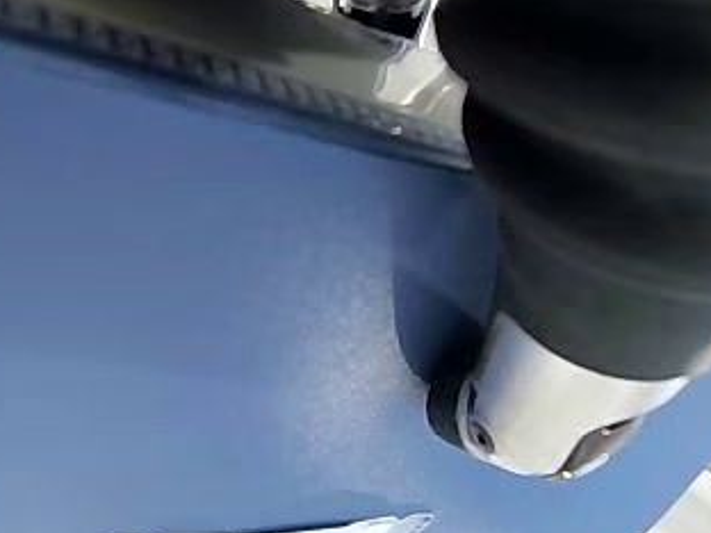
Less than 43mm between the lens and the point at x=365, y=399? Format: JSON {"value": false}
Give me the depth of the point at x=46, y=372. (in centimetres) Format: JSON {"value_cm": 7.9}
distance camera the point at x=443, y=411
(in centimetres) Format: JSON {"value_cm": 10.7}
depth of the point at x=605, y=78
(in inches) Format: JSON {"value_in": 2.2}
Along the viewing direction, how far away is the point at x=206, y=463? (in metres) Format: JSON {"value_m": 0.099}
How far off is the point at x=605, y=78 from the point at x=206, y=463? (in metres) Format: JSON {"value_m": 0.072}
